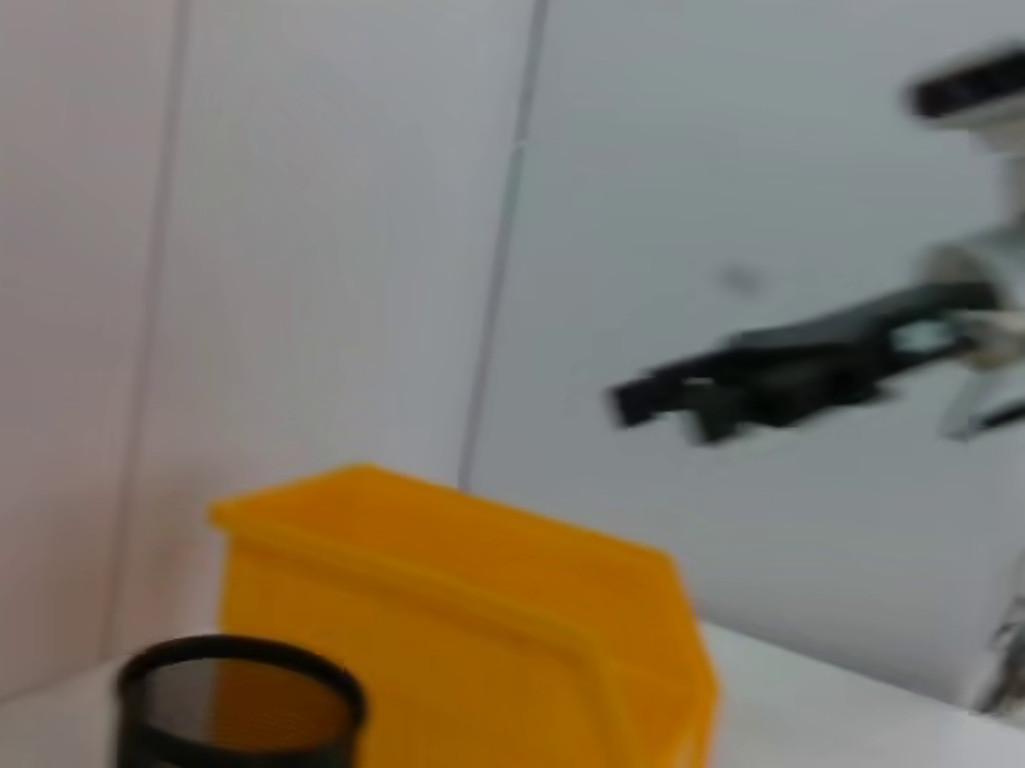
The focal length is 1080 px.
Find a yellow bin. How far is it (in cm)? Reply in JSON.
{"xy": [511, 639], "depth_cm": 43.0}
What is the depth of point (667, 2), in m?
0.847
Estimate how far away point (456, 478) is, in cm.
91.5
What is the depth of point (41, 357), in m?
0.500
